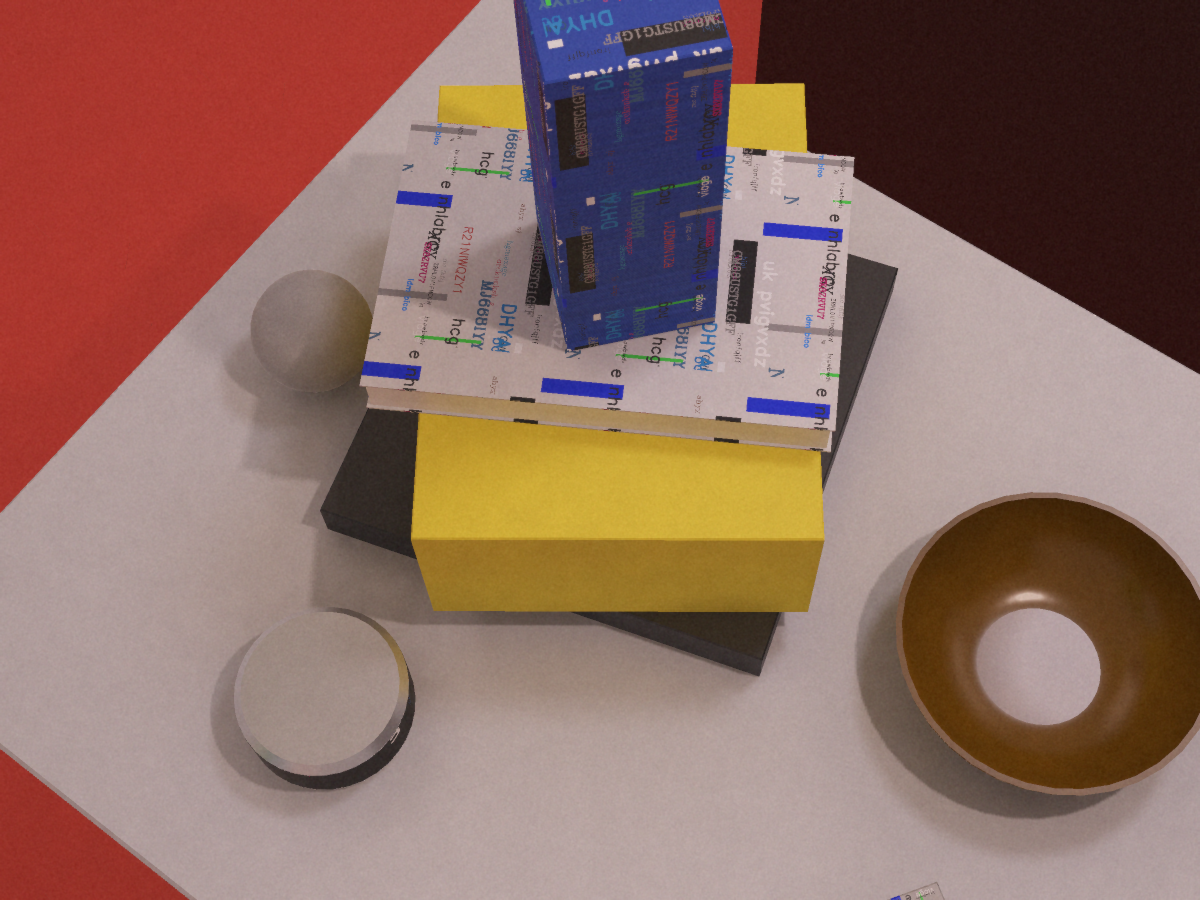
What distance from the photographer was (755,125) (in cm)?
88.2

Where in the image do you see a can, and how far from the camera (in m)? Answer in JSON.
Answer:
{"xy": [325, 698], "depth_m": 0.850}

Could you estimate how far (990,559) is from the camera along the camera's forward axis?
892 mm

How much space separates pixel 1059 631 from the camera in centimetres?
88.7

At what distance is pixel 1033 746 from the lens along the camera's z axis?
0.861 m

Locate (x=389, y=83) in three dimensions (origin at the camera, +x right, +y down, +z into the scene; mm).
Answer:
(-243, -422, 2037)

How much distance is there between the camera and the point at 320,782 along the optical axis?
33.46 inches

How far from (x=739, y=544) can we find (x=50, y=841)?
1.104 meters

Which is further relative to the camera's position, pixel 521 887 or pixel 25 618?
pixel 25 618

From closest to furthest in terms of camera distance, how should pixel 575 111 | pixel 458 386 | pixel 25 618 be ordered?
pixel 575 111, pixel 458 386, pixel 25 618

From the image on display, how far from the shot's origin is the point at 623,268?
74.8 cm

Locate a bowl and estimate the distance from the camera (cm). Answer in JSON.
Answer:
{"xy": [1053, 643], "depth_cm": 88.5}

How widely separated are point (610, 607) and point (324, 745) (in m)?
0.153

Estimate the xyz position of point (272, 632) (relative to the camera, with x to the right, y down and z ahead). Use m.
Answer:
(-0.160, 0.089, 0.865)

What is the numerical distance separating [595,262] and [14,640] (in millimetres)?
383

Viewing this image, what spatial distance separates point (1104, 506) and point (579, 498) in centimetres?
26.8

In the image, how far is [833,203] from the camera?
834mm

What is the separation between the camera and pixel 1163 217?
1.417 m

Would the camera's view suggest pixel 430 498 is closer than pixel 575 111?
No
